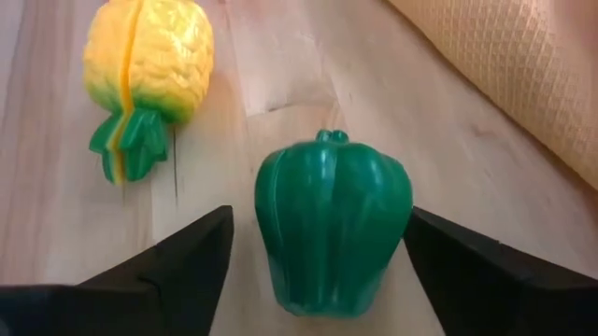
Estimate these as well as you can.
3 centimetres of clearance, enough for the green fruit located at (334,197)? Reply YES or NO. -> NO
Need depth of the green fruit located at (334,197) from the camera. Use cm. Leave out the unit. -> 8.0
